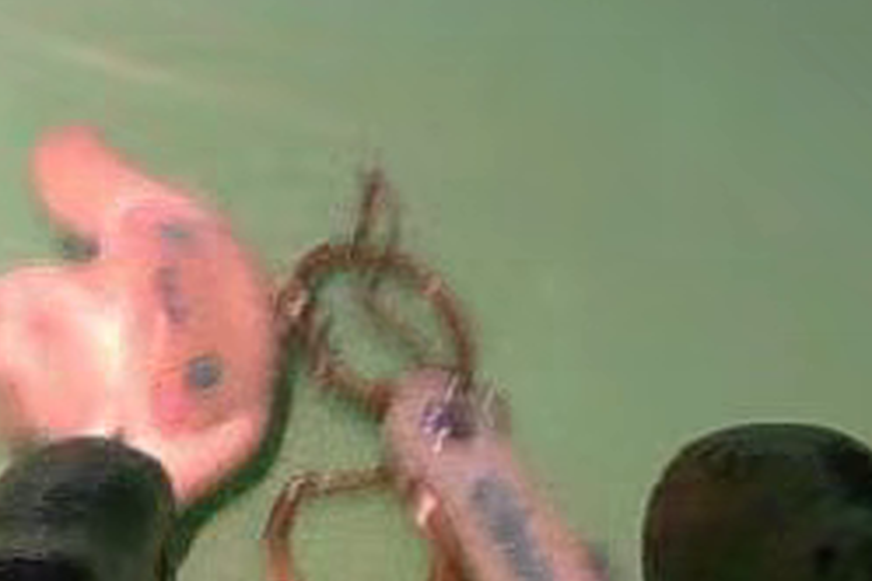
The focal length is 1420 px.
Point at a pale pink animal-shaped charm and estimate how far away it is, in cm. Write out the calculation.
Location: (138, 341)
Endpoints: (12, 269), (270, 386)
Span in the image = sqrt((270 - 12)^2 + (386 - 269)^2) = 283 px
True span: about 3.3 cm
Depth = focal length * true span / span in the image = 1420 * 3.3 / 283 = 16.6 cm
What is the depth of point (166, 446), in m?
0.157
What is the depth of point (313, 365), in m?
0.177
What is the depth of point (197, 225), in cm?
17.1
